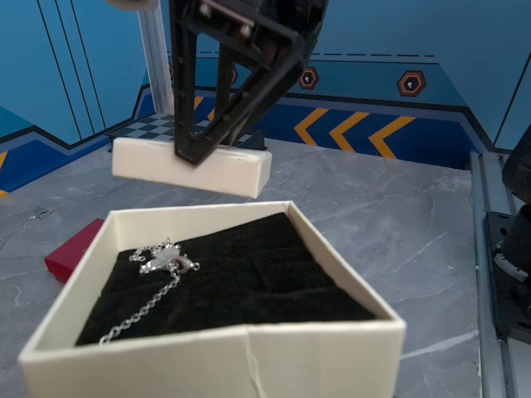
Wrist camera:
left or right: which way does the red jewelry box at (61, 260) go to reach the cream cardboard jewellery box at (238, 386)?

right

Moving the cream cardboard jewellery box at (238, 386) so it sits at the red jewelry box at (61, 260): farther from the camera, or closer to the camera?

farther

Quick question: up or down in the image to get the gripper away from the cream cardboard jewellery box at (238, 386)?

down

